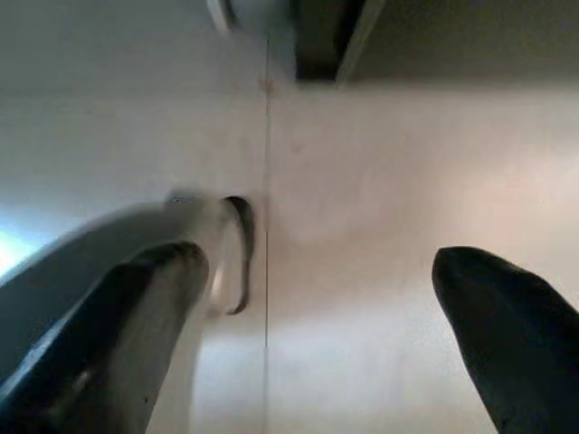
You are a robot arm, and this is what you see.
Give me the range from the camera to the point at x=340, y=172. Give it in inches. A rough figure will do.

It's 23 in away.

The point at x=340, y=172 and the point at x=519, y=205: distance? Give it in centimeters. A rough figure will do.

It's about 30 cm.

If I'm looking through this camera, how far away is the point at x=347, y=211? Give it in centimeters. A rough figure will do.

The depth is 60 cm.

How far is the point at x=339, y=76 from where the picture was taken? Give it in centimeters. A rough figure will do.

Approximately 56 cm.

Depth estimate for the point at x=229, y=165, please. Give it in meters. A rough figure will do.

Its depth is about 0.61 m.

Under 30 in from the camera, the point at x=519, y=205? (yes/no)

yes

